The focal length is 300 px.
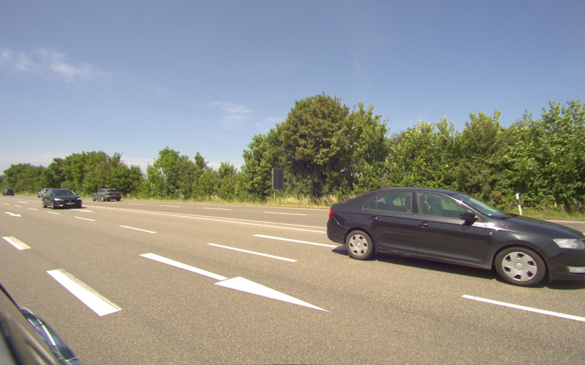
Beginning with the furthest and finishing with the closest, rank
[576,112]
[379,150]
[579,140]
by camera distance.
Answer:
[379,150] > [576,112] > [579,140]

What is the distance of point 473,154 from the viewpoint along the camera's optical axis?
1872 centimetres

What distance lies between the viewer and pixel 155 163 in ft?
135

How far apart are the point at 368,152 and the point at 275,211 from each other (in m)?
9.49

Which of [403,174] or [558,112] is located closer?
[558,112]

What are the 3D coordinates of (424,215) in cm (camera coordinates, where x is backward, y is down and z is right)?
(-531, 58, 238)

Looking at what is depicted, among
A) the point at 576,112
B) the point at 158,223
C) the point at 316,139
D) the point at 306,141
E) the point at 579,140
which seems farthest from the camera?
the point at 306,141

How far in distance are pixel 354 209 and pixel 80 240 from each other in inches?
310

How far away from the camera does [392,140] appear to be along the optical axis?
2282 cm

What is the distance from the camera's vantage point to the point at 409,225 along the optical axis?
5.43 metres

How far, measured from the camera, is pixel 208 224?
40.4ft

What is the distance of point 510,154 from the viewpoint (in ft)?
56.0

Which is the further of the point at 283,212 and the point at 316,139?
the point at 316,139

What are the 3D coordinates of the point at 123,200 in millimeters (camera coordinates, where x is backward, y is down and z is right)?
(-34166, 2051, -18493)

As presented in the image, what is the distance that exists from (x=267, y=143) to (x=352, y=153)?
9.41 metres

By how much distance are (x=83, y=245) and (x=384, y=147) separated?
2135 centimetres

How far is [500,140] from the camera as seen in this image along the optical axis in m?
18.1

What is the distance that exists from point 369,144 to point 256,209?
9366 millimetres

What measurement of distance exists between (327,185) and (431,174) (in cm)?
771

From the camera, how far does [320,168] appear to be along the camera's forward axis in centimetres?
2511

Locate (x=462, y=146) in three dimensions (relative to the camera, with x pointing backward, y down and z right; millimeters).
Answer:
(-19767, -2204, 11316)

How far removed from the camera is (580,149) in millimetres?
15757

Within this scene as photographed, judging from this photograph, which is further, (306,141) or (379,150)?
(306,141)
